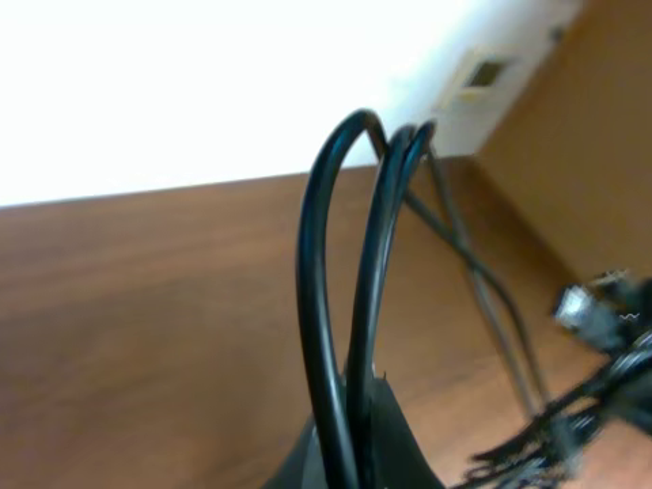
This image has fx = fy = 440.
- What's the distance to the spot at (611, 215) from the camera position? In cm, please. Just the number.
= 79.0
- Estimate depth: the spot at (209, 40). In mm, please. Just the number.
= 502
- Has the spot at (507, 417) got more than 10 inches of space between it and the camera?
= yes
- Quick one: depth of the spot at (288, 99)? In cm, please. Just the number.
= 62.4
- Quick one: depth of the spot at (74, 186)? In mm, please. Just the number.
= 572
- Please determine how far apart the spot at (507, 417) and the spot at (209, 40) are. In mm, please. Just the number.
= 609
